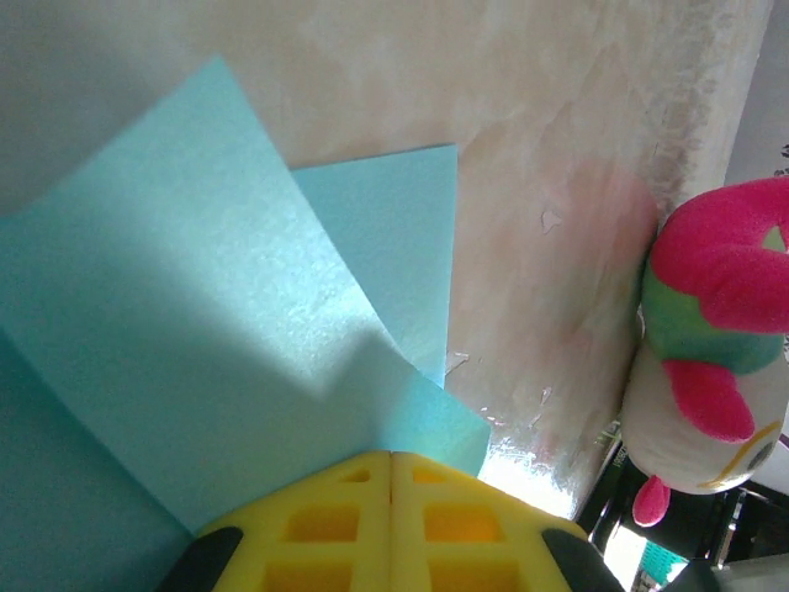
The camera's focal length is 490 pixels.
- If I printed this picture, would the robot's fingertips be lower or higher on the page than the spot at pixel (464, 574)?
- higher
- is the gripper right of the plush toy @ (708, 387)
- no
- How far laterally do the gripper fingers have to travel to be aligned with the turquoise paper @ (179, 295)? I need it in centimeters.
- left 2.4 cm
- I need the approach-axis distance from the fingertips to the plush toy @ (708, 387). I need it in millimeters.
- 132 mm
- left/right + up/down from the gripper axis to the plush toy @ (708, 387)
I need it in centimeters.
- right 16.2 cm and down 7.5 cm
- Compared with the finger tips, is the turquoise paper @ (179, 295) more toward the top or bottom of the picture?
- top
